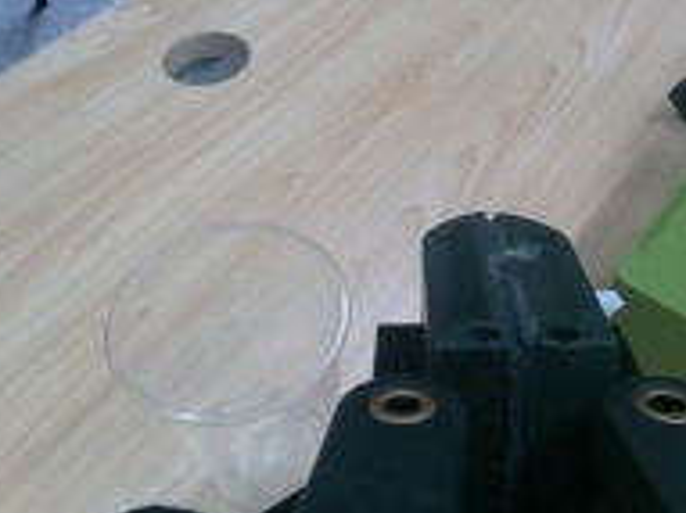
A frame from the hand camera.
Where in the image can you see the cup? If something is missing from the image, reply 'absent'.
(224,339)
If I'm looking through this camera, how far away is point (253,98) in centimeters? No need to be exact. Spell it out.
forty-four centimetres
Say how far point (238,116) is from point (508,156). Measure in centimeters. No need to be exact. Spell it out.
fifteen centimetres
